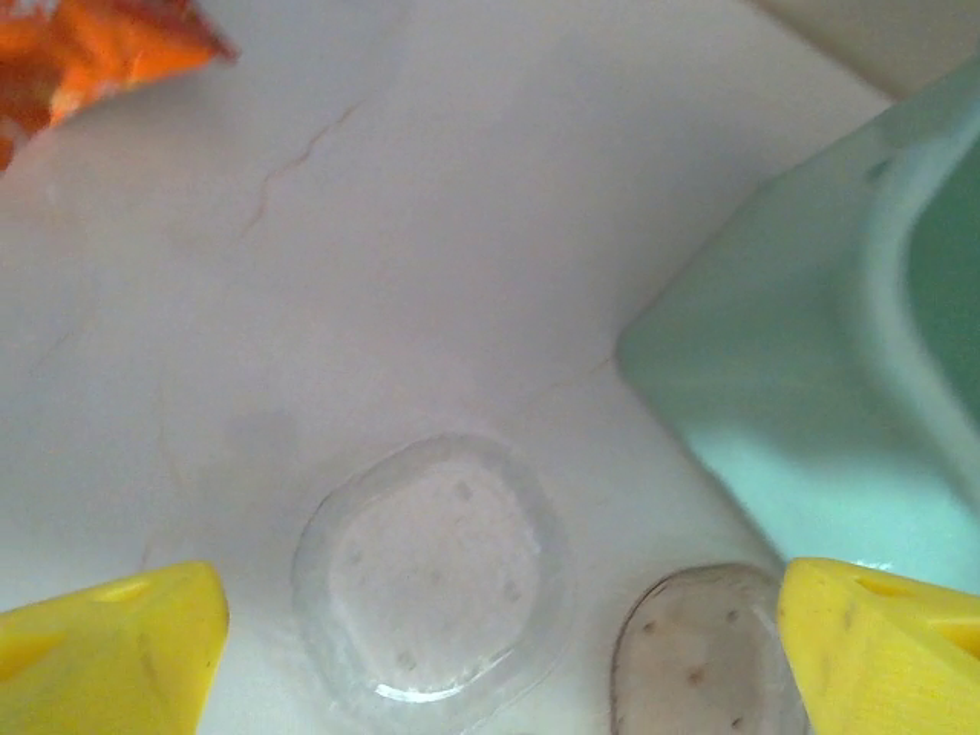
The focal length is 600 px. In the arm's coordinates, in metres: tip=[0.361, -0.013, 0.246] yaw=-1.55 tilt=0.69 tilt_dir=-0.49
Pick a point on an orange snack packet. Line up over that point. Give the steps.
Orange snack packet: pixel (94, 46)
Going straight down, the gripper lands at: (330, 497)
Offset right in the picture ≈ -0.102 m
Offset up in the picture ≈ 0.179 m
Picture right, in the arm's axes = (cos(yaw), sin(yaw)) = (cos(-1.55), sin(-1.55)) = (0.021, -1.000)
Picture up, in the arm's axes = (-sin(yaw), cos(yaw)) = (1.000, 0.021)
Move = offset right × picture right + offset up × picture up = -0.102 × (0.021, -1.000) + 0.179 × (1.000, 0.021) = (0.177, 0.106) m
Goal = tip + move = (0.361, -0.013) + (0.177, 0.106) = (0.538, 0.093) m
Length of the move = √(0.177² + 0.106²) = 0.206 m
Lined up before the move (within 0.02 m)? 0.206 ≥ 0.02, so no
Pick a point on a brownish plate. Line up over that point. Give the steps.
Brownish plate: pixel (699, 651)
Going straight down, the gripper lands at: (330, 497)
Offset right in the picture ≈ 0.225 m
Offset up in the picture ≈ -0.102 m
Picture right, in the arm's axes = (cos(yaw), sin(yaw)) = (cos(-1.55), sin(-1.55)) = (0.021, -1.000)
Picture up, in the arm's axes = (-sin(yaw), cos(yaw)) = (1.000, 0.021)
Move = offset right × picture right + offset up × picture up = 0.225 × (0.021, -1.000) + (-0.102) × (1.000, 0.021) = (-0.097, -0.227) m
Goal = tip + move = (0.361, -0.013) + (-0.097, -0.227) = (0.264, -0.240) m
Length of the move = √((-0.097)² + (-0.227)²) = 0.247 m
Lined up before the move (within 0.02 m)? 0.247 ≥ 0.02, so no
